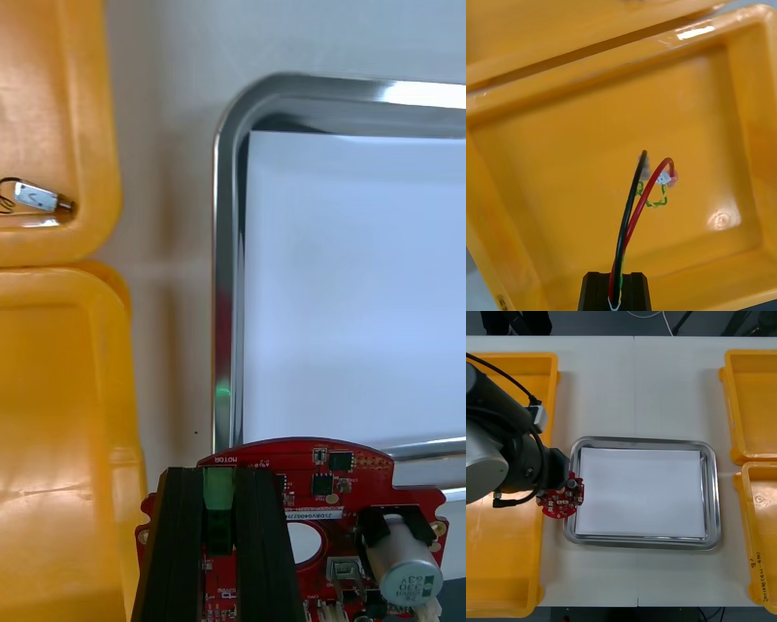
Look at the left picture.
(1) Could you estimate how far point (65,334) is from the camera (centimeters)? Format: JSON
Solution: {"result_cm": 22.3}
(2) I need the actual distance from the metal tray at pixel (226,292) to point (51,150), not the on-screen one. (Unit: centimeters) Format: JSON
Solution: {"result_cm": 11.8}
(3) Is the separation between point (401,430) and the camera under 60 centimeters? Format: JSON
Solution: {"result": true}
